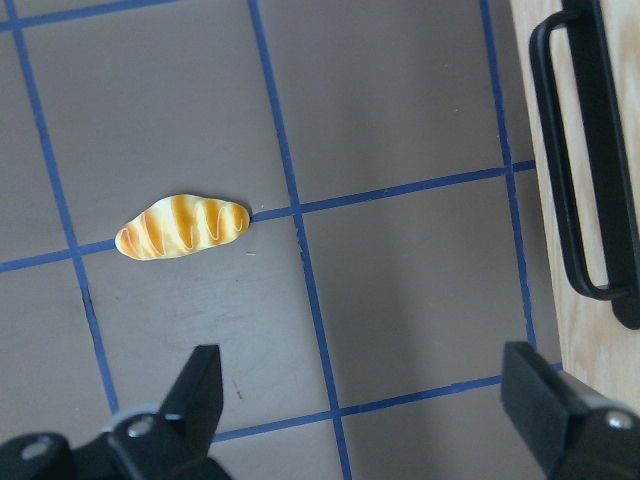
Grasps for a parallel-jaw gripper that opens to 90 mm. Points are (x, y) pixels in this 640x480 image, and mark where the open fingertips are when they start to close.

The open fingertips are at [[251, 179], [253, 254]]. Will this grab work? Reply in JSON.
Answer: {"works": false, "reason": "slips"}

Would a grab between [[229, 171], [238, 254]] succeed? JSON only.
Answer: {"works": false, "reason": "off_balance"}

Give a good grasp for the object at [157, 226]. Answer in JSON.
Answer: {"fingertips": [[171, 186], [196, 261]]}

